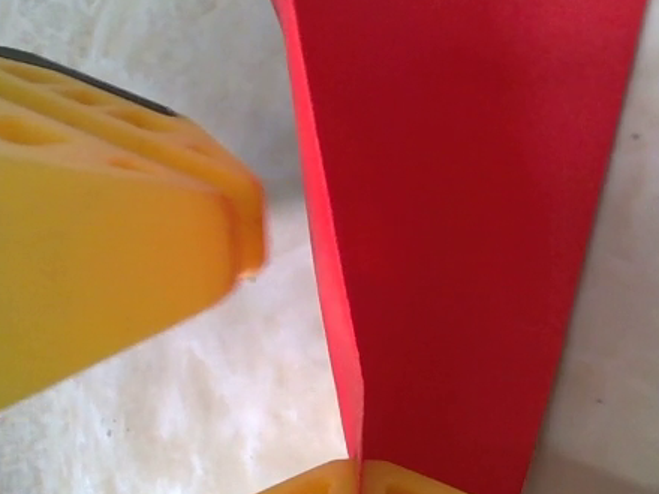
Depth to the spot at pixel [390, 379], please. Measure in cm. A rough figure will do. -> Close to 10 cm.
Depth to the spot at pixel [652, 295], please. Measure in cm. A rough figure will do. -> Close to 8 cm.
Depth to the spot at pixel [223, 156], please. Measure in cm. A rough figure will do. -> Close to 10 cm.
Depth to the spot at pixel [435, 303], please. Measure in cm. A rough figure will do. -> Close to 10 cm.
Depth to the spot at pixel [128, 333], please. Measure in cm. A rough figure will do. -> Close to 7 cm.
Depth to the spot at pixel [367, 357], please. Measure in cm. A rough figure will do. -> Close to 10 cm.
